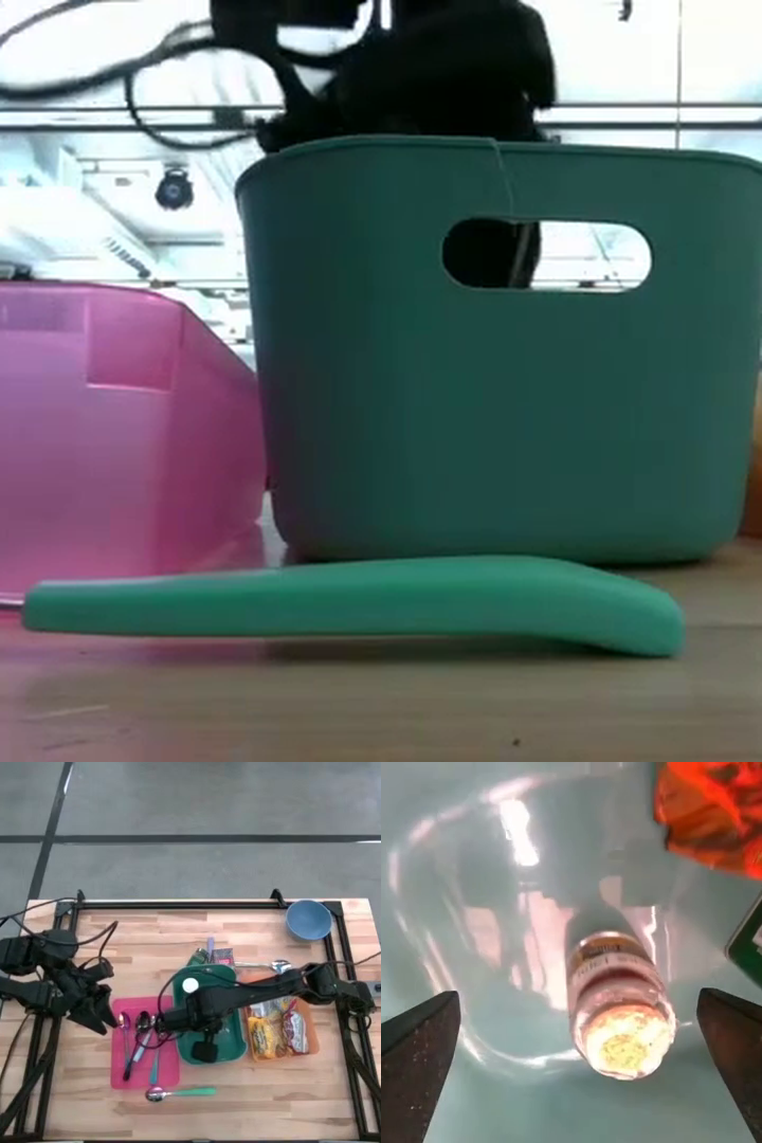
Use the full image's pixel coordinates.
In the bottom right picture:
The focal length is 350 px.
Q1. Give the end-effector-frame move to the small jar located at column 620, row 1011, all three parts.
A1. right 1.2 cm, down 0.4 cm, forward 0.6 cm

